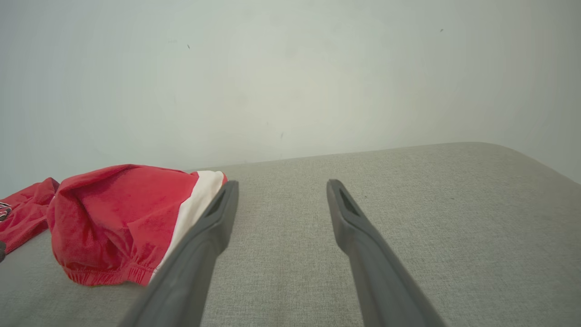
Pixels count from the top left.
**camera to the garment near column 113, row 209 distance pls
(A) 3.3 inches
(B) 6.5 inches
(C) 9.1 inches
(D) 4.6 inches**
(C) 9.1 inches

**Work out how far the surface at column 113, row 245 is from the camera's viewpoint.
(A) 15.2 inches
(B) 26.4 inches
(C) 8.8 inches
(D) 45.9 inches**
(C) 8.8 inches

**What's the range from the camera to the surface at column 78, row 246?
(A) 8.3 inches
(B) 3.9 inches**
(A) 8.3 inches

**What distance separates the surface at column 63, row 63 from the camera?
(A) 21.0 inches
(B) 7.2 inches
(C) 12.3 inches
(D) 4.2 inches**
(A) 21.0 inches

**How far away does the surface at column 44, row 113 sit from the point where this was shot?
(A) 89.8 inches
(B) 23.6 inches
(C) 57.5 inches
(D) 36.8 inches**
(B) 23.6 inches

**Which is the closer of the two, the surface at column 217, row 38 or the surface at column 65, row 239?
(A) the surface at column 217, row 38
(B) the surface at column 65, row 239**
(B) the surface at column 65, row 239

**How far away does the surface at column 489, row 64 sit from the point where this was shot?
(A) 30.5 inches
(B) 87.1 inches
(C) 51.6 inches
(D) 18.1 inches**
(D) 18.1 inches

